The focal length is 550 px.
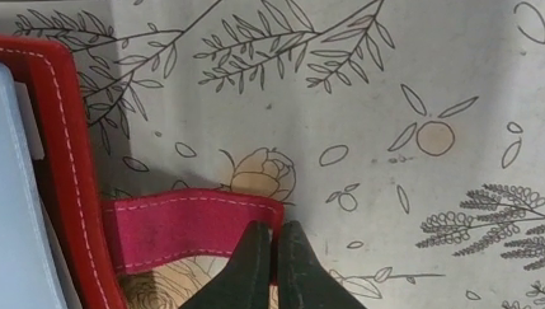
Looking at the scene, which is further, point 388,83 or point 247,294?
point 388,83

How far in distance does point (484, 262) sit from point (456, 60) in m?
0.057

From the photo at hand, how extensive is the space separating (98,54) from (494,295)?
0.125m

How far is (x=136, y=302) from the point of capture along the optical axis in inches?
6.77

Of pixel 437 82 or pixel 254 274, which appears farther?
pixel 437 82

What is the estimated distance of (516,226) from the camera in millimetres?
141

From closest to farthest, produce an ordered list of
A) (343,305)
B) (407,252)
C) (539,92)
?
1. (343,305)
2. (539,92)
3. (407,252)

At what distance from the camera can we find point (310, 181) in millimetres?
146

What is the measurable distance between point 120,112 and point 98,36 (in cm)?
2.0

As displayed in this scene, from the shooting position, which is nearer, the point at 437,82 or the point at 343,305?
the point at 343,305

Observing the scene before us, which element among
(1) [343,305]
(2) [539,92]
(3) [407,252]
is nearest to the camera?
(1) [343,305]

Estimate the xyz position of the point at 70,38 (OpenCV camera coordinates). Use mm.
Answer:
(-52, -29, 141)

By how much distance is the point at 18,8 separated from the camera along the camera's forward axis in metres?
0.140

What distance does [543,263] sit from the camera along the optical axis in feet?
0.473

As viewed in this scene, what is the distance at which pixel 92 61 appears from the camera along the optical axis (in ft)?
0.468

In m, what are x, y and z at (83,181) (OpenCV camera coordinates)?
(-0.047, 0.007, 0.137)

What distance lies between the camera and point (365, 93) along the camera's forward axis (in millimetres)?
134

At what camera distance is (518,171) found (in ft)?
0.444

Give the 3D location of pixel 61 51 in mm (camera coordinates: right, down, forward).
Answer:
(-48, -23, 126)

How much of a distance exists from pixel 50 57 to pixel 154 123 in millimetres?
32

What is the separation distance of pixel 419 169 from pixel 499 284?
4.1 centimetres

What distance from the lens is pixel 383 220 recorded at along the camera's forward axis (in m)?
0.147

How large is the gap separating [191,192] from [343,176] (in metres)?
0.042
